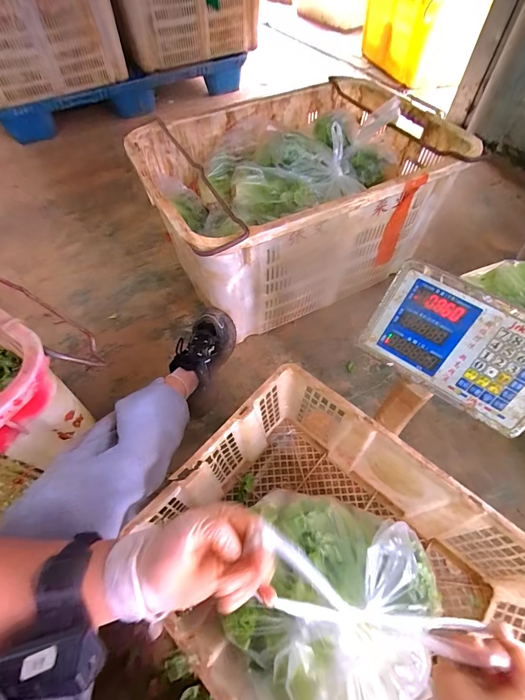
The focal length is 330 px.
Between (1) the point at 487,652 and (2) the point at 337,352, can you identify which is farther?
(2) the point at 337,352

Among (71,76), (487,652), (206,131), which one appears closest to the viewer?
(487,652)

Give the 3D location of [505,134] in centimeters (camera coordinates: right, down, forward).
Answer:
(91.2, -80.7, 123.9)

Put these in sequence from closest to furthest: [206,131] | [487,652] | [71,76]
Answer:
[487,652] → [206,131] → [71,76]

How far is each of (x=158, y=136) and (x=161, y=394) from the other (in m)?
0.599

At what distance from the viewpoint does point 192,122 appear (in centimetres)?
78.2

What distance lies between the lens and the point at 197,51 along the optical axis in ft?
5.159

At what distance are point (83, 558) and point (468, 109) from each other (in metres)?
1.849

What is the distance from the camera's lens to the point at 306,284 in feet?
2.530

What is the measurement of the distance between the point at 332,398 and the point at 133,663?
0.528m

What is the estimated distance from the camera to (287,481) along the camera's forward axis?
58.8 centimetres

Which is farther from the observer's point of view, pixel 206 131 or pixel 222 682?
pixel 206 131

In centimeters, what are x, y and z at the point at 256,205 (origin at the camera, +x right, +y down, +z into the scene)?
(-1.3, -30.5, 69.7)

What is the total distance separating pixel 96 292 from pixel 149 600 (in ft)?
3.029

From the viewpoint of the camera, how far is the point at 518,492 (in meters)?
0.664

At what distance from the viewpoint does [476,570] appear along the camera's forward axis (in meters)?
0.504

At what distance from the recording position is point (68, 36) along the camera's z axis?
115.6cm

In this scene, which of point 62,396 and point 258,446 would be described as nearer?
point 62,396

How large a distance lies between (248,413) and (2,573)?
30.6cm

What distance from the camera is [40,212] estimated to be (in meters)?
1.260

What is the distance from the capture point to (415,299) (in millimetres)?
457

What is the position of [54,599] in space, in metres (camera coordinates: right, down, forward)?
(-0.160, 0.192, 0.254)

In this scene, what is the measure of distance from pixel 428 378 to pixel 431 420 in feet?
1.089
